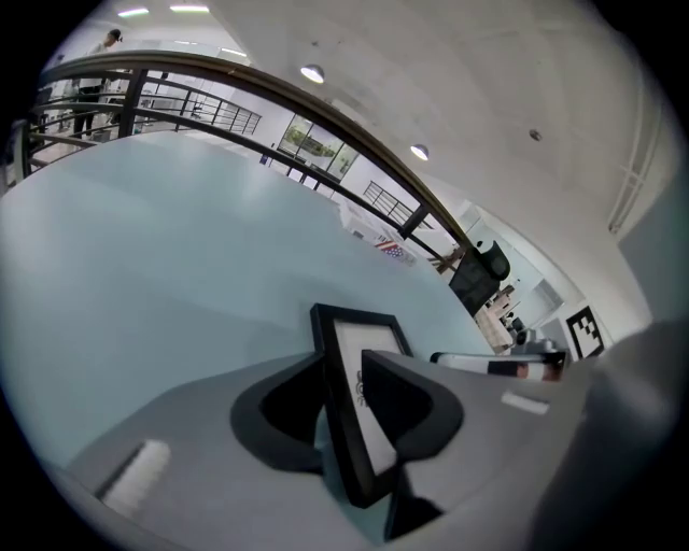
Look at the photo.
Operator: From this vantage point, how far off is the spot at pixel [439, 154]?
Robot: 3.69 metres
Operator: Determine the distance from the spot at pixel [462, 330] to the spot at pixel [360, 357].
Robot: 0.40 metres
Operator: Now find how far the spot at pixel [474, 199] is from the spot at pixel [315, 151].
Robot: 5.37 metres
